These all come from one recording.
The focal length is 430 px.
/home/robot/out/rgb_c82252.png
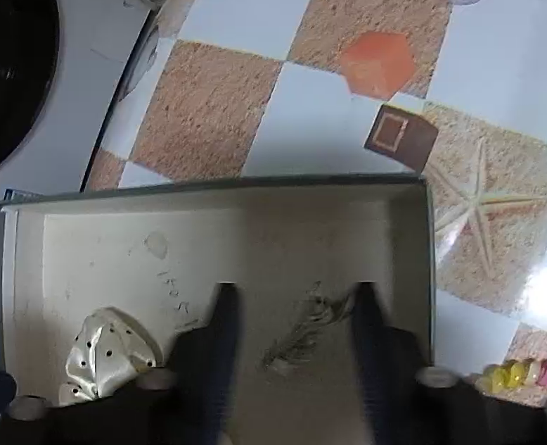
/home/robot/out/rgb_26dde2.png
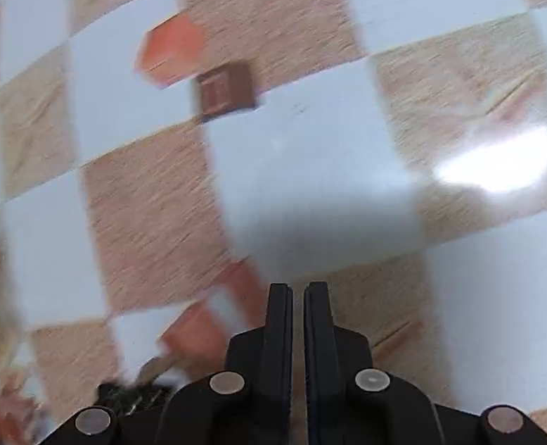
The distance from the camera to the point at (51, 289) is 197 mm.
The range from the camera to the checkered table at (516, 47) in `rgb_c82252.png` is 140 mm.
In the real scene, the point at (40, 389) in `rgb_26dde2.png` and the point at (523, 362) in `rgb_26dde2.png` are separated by 235 mm, point to point.
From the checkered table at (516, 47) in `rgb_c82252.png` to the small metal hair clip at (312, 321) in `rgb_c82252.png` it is 134 mm.
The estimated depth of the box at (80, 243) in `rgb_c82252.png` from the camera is 211 mm.
